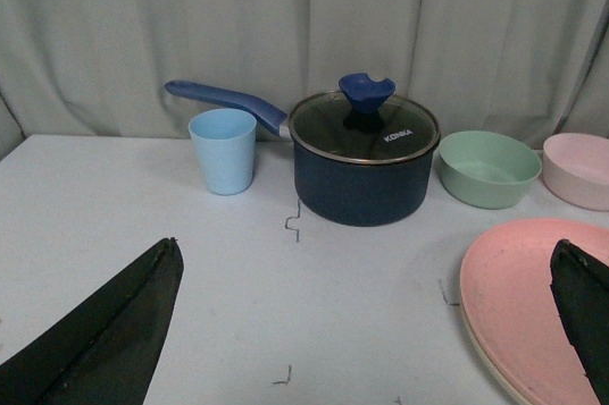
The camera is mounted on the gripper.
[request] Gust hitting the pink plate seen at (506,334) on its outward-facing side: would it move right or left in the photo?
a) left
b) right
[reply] a)
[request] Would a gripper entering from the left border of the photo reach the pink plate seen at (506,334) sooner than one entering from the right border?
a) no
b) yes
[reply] a)
